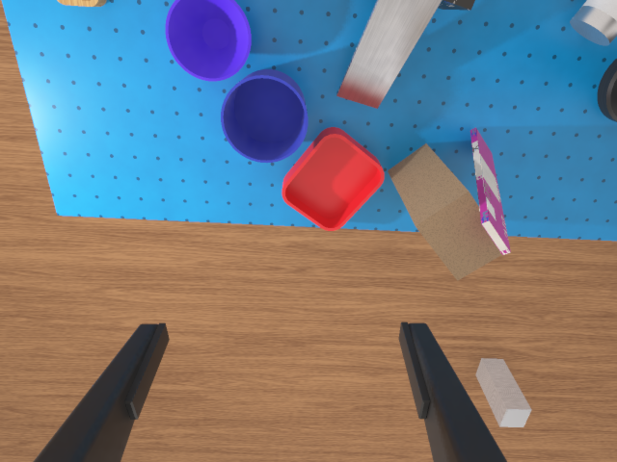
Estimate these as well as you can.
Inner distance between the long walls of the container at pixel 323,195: 0.087 m
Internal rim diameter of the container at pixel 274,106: 0.087 m
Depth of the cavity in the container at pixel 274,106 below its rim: 0.061 m
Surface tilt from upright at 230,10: 29 degrees
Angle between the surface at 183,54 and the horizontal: 64 degrees
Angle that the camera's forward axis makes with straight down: 28 degrees
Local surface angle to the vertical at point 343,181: 90 degrees
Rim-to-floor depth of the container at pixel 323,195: 0.027 m
